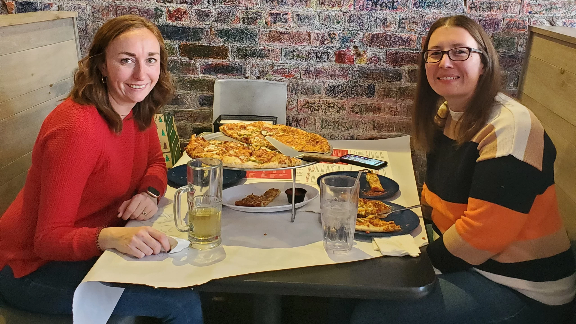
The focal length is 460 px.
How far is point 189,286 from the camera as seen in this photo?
3.35 ft

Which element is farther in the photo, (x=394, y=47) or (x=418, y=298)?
(x=394, y=47)

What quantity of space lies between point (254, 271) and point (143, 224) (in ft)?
1.44

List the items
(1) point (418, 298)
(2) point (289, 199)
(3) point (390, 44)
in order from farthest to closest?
(3) point (390, 44) → (2) point (289, 199) → (1) point (418, 298)

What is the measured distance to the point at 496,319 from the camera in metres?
1.24

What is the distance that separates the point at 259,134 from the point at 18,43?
3.82 feet

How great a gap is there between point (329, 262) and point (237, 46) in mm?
1521

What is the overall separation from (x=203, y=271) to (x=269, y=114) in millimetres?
1449

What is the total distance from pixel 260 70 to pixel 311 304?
3.86ft

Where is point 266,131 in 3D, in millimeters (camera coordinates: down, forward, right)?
(-116, 1732, -79)

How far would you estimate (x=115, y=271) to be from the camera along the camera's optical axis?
3.53 feet

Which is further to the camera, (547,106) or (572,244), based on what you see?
(547,106)

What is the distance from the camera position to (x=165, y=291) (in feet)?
4.14

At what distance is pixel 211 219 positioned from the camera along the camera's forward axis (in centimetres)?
118

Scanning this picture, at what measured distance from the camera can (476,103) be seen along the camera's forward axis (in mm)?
1385

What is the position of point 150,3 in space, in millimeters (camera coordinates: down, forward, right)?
(-782, 2295, -678)

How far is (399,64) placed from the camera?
7.57 ft

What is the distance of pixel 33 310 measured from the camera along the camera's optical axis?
49.3 inches

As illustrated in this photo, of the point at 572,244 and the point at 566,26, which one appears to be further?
the point at 566,26

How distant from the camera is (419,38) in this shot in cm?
225

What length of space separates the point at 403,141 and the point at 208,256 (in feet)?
4.45

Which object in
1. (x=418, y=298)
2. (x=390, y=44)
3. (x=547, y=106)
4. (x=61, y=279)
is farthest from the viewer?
(x=390, y=44)

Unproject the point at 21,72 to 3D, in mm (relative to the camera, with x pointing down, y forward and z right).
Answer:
(-386, 2002, -1149)
